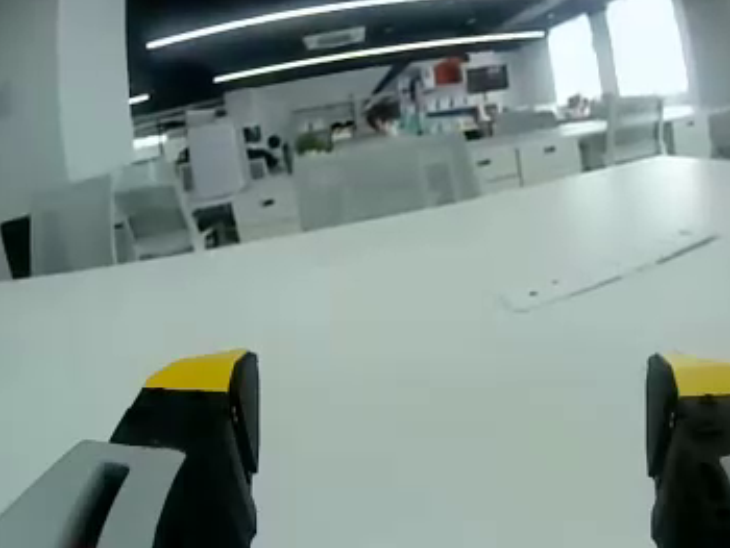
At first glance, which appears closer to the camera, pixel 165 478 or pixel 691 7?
pixel 165 478

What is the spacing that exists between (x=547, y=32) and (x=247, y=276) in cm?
505.6

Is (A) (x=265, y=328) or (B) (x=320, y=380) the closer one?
(B) (x=320, y=380)

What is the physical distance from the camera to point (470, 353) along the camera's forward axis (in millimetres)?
373

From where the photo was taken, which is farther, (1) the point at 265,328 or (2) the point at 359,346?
(1) the point at 265,328

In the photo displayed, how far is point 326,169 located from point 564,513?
1015 millimetres

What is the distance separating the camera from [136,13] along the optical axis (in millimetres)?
3443

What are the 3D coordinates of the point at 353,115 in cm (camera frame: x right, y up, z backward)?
(-15.9, 177.7, -479.8)

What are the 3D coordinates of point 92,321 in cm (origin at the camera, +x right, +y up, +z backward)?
(-44.9, -10.4, -62.8)

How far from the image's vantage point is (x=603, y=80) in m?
4.127

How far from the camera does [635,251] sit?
0.475 meters

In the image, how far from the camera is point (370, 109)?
4626 mm

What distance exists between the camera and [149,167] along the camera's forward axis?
7.611ft

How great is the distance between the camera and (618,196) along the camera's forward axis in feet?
2.457

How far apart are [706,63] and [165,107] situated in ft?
19.718

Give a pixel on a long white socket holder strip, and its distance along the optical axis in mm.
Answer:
(607, 269), 451 mm

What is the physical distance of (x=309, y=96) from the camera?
474.9 centimetres

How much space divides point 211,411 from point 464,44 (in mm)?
5403
